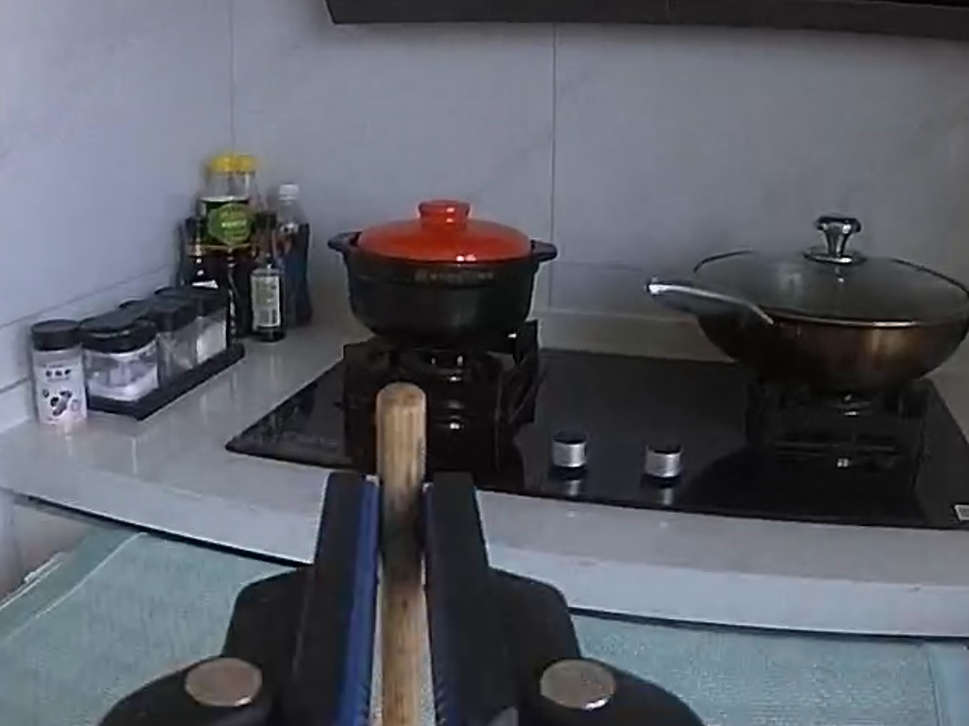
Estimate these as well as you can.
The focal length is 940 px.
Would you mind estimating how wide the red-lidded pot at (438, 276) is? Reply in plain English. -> The red-lidded pot at (438, 276) is approximately 200 millimetres in width.
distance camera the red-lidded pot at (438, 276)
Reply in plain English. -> The depth of the red-lidded pot at (438, 276) is 951 millimetres.
